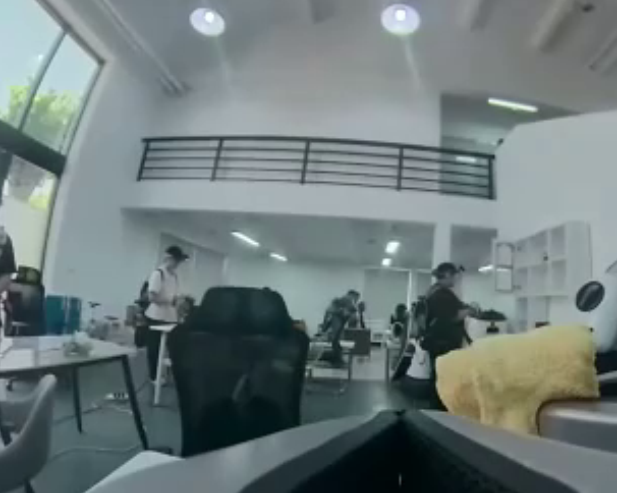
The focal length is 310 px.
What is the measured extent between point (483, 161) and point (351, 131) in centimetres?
220.7

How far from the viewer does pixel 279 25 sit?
201.02 inches

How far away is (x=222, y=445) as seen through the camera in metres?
1.02

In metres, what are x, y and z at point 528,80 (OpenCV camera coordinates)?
(3.692, -3.079, 4.135)

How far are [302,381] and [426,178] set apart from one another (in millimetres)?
4007

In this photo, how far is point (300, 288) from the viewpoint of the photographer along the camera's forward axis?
21.231 feet

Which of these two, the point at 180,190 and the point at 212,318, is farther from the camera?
the point at 180,190

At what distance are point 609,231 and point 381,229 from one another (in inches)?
131.91

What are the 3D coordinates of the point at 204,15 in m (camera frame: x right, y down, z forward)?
(-1.695, -3.311, 4.032)

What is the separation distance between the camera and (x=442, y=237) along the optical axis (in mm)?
4100

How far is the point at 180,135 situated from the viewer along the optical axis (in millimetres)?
5368

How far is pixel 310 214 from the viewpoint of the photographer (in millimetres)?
4558

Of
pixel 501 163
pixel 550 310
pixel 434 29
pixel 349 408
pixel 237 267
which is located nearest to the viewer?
pixel 550 310

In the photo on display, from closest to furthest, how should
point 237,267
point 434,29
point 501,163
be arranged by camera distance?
point 501,163
point 434,29
point 237,267

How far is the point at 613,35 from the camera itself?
2993 mm

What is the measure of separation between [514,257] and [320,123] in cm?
359.0

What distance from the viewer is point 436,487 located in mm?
73

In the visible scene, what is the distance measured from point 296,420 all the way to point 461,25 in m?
6.32

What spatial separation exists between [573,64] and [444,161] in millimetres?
3642

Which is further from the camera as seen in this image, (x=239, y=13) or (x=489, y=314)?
(x=239, y=13)

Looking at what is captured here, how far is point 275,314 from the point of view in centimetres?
122.6

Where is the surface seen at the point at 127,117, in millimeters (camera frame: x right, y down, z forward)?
(-3127, -2118, 4953)
